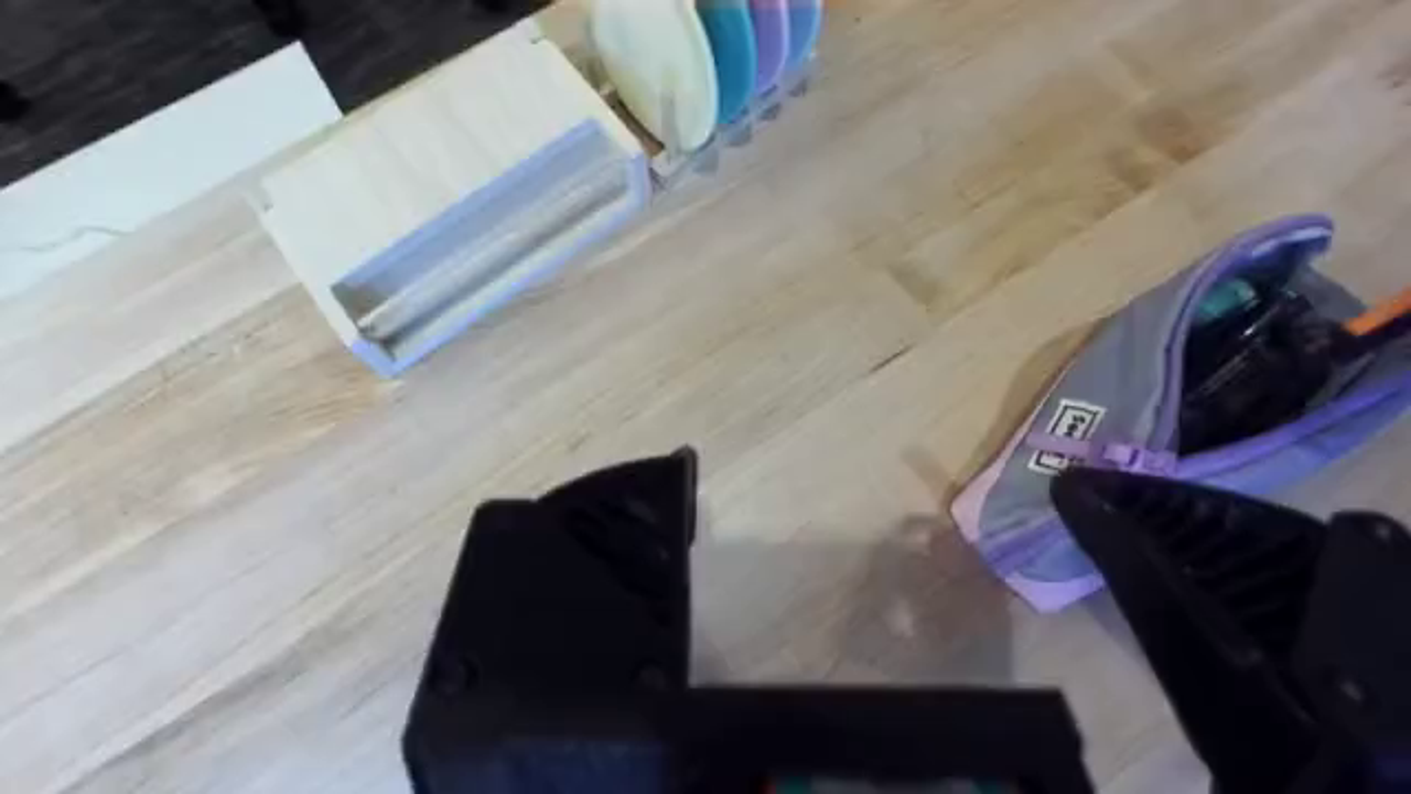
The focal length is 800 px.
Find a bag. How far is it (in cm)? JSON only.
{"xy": [1158, 420], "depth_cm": 33.7}
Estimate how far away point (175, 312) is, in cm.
46.6
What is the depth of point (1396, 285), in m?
0.448
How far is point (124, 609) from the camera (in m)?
0.418
